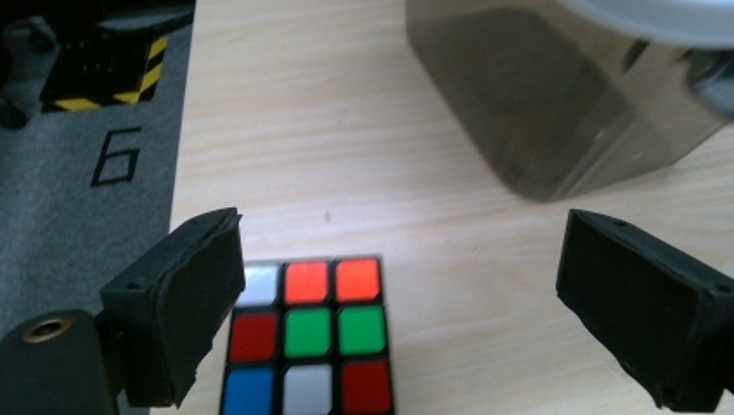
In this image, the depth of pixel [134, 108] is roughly 117 centimetres.
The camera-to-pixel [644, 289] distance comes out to 7 centimetres.
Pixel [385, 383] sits 12 centimetres from the camera.
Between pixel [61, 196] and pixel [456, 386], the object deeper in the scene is pixel [61, 196].
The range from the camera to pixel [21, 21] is 137 centimetres.
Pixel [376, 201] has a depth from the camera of 22 centimetres.
